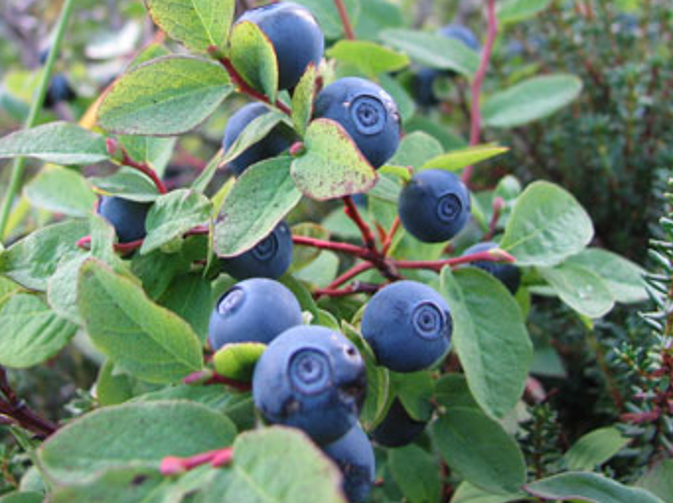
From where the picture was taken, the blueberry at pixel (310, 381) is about 8.3 cm away.
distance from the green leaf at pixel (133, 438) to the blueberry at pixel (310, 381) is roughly 1.3 cm
